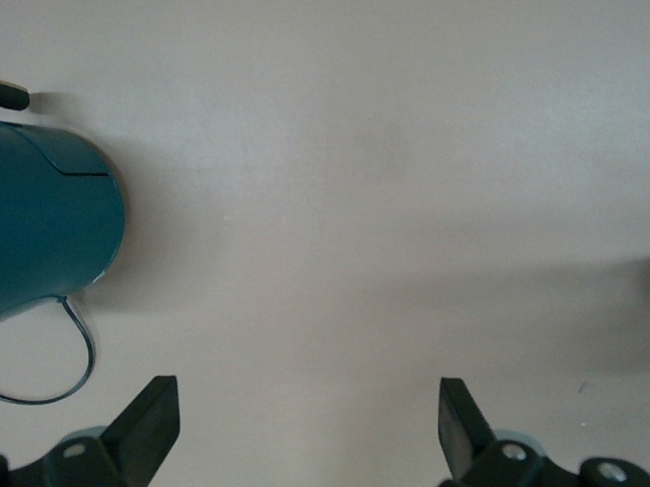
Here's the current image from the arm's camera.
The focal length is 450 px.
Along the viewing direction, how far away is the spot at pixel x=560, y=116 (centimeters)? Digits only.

58.4

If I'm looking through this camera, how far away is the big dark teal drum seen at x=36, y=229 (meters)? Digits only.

0.440

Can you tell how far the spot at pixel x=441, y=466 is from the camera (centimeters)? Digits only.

66.2

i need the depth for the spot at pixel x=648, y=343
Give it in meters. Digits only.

0.626

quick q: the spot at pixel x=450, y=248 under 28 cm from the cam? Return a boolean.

false

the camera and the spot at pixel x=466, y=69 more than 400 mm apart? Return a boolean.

true

